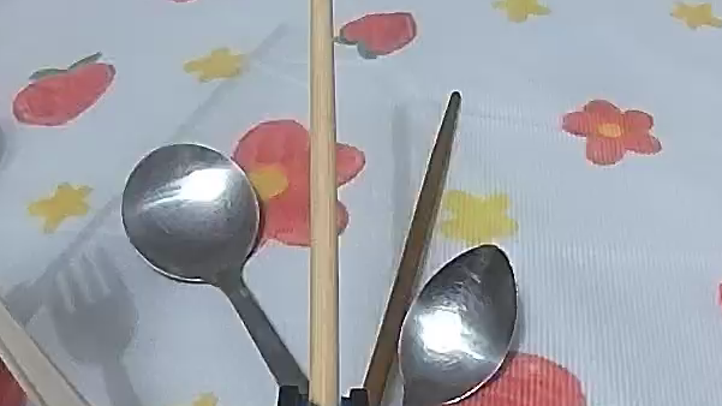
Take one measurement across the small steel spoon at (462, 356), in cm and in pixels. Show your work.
Actual size ≈ 2.6 cm
Opposite edges: (400, 344), (501, 365)
Size in the image = √((501 − 400)² + (365 − 344)²) = 103 px
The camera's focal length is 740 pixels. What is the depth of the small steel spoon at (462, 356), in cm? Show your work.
Depth = focal length × actual size / size in the image = 740 × 2.6 / 103 = 18.7 cm
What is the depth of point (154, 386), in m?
0.203
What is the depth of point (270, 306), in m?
0.217
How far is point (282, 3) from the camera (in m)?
0.343
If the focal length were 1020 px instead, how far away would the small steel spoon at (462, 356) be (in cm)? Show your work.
Depth = focal length × actual size / size in the image = 1020 × 2.6 / 103 = 25.7 cm
